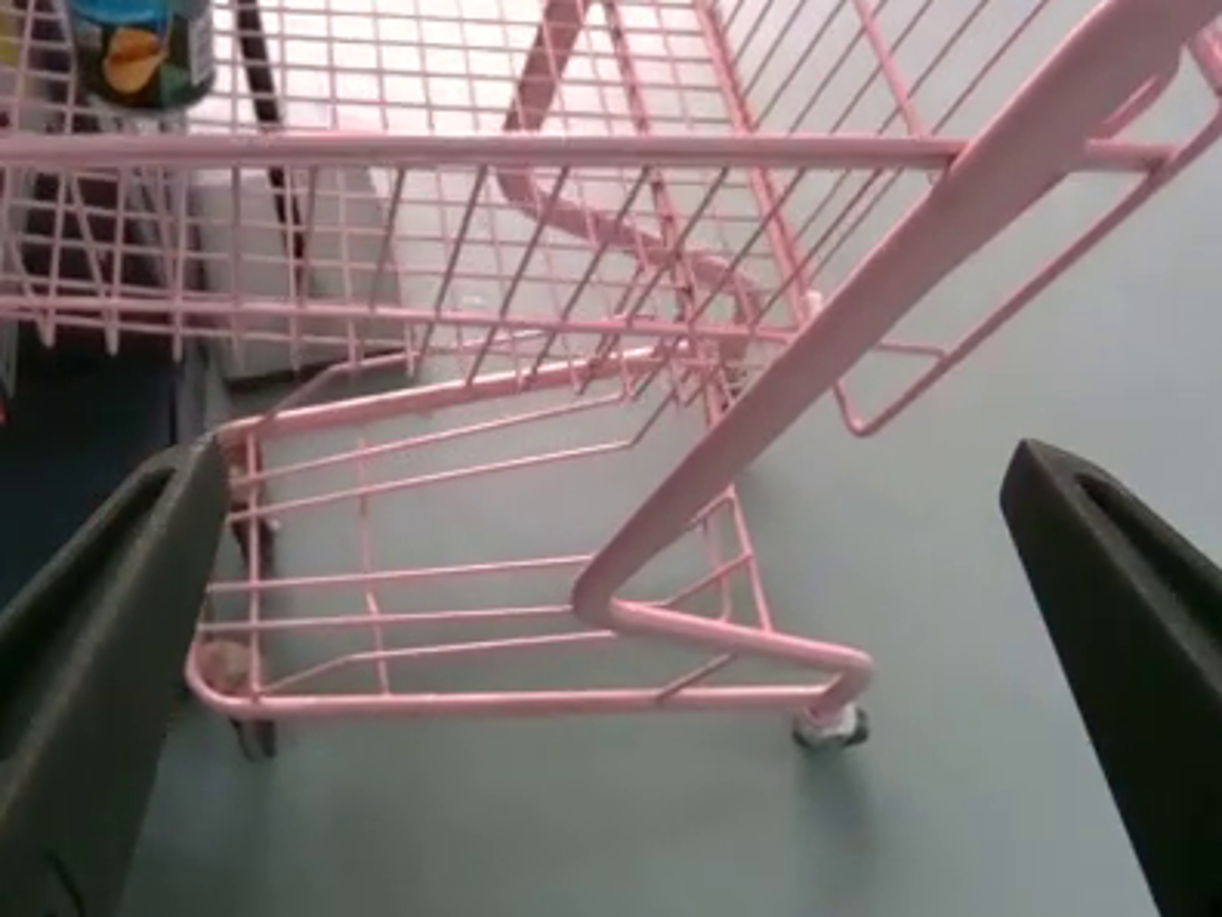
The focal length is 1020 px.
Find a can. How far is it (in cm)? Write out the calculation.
Pixel: (162, 75)
Endpoints: (69, 30), (211, 30)
Size in the image = 211 - 69 = 142 px
Real size ≈ 6.2 cm
Distance from the camera = focal length * real size / size in the image = 1020 * 6.2 / 142 = 44.5 cm
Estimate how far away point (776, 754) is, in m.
1.042
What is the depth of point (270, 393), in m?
1.168
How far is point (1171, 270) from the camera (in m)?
1.420
